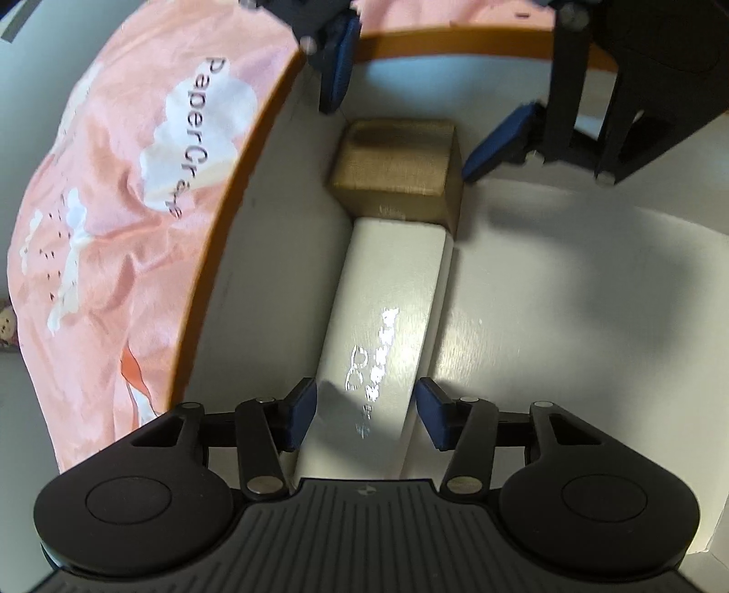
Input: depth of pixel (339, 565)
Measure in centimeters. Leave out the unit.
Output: 3.9
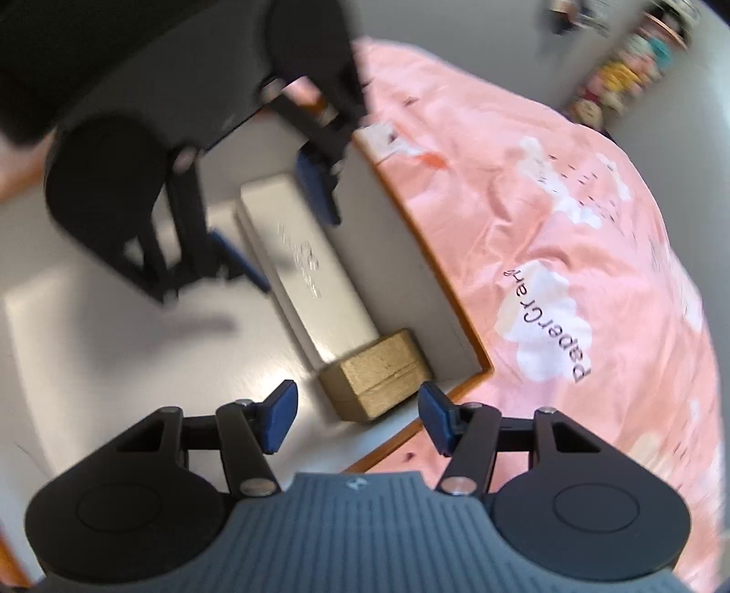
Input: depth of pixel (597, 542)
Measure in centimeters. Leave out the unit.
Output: 3.5
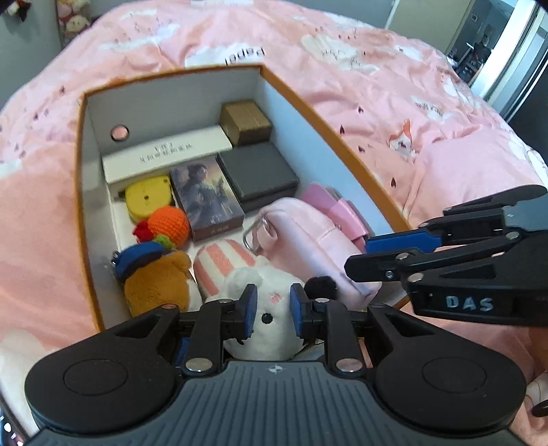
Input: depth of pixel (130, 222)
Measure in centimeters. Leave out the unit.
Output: 24.2
